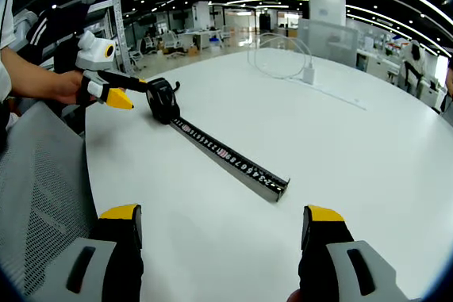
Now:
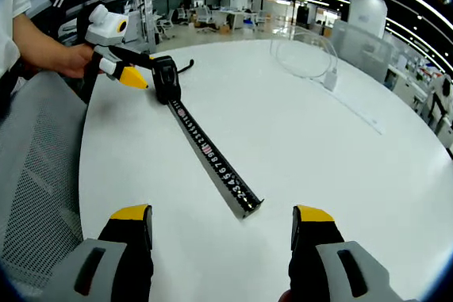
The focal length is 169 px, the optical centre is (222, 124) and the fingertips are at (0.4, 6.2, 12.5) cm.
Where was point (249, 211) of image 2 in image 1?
[281, 192]
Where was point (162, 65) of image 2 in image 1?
[158, 86]
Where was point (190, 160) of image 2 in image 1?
[207, 166]
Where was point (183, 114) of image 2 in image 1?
[188, 129]
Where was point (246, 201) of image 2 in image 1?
[274, 186]
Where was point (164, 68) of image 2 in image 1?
[161, 89]
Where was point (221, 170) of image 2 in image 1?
[243, 166]
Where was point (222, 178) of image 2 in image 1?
[246, 173]
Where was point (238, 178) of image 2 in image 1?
[261, 169]
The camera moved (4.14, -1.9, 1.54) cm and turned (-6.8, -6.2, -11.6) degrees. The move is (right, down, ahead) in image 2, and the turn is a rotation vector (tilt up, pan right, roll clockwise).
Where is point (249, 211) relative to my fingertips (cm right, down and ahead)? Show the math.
In image 1: (281, 192)
Lens distortion: large, but it has little effect on this depth
With the camera's turn undone = (281, 192) rotated by (6.8, 6.2, 11.6) degrees = (286, 184)
Shift in x = 286 - 249 = 37 px
Pixels from centre = 286 - 222 = 64 px
Depth = (focal length · move right - pixels from centre · move ahead) / shift = (169 · 4.14 - 64 · 1.54) / 37 = (699.66 - 98.56) / 37 = 601.1 / 37 = 16.2 cm
Right of the camera ≈ 2.9 cm
Down from the camera ≈ 9.3 cm
From the fingertips = (right, down, depth) - fingertips = (2.9, 9.3, 16.2) - (0.4, 6.2, 12.5) = (2.5, 3.1, 3.7) cm
Would the fingertips close on that exact spot? no
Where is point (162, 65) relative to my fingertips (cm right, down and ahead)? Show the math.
In image 1: (158, 86)
Lens distortion: too large to triangulate
Depth by eye ≈ 28.8 cm
Right of the camera ≈ -11.3 cm
Down from the camera ≈ -11.1 cm
From the fingertips = (right, down, depth) - fingertips = (-11.3, -11.1, 28.8) - (0.4, 6.2, 12.5) = (-11.7, -17.3, 16.3) cm
Would the fingertips close on that exact spot? no
